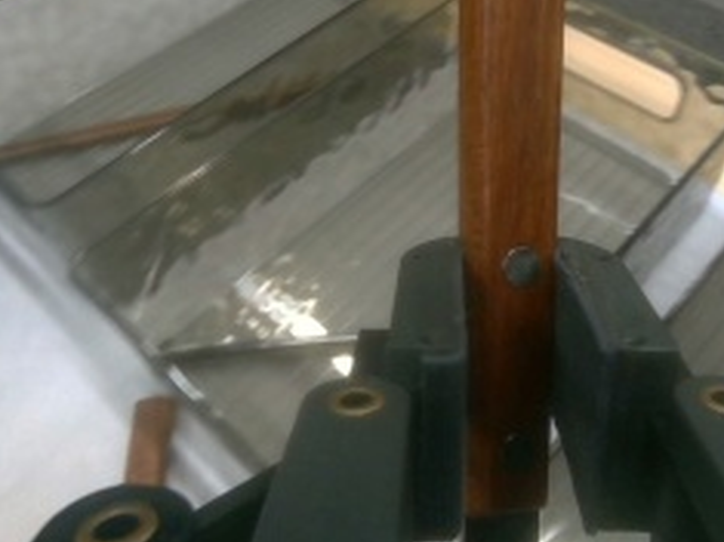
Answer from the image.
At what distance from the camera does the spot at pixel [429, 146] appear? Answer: It's 378 mm away.
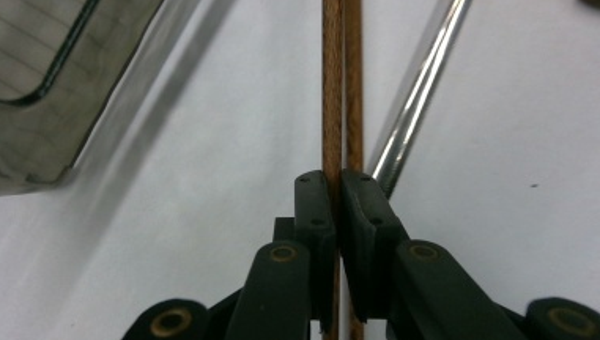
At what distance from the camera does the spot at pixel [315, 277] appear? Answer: It's 74 mm away.
